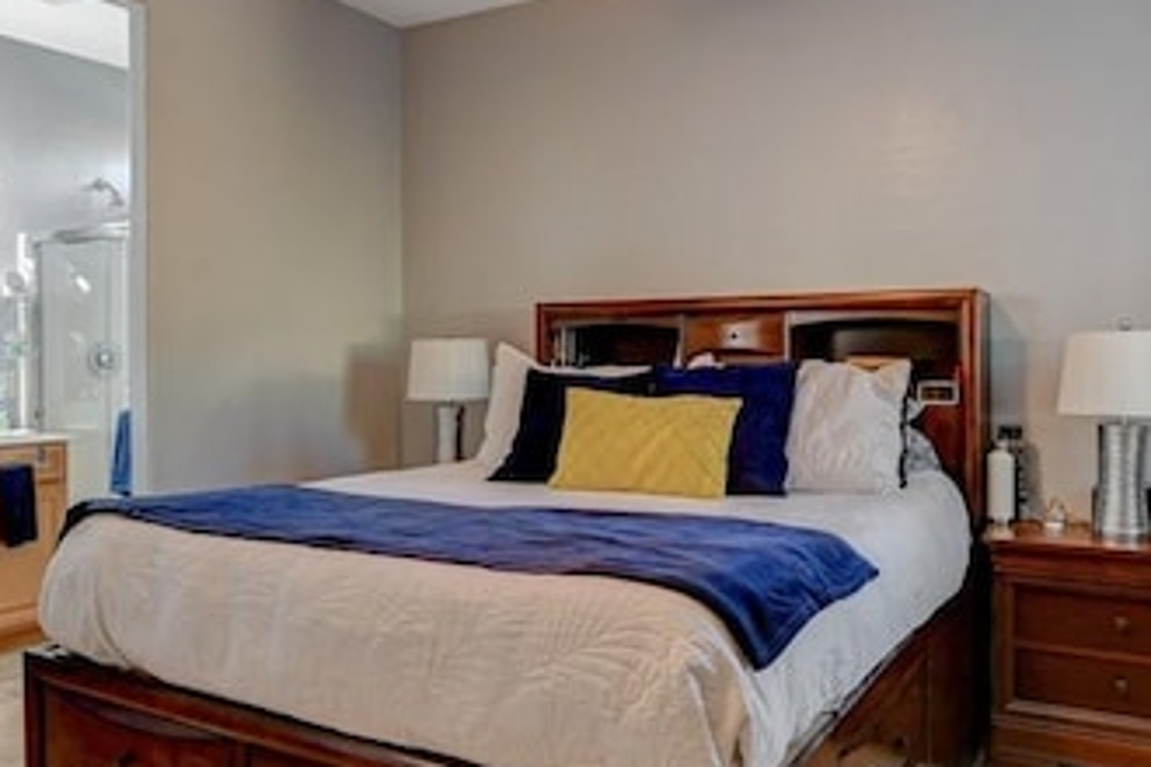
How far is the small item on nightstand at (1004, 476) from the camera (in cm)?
323.6
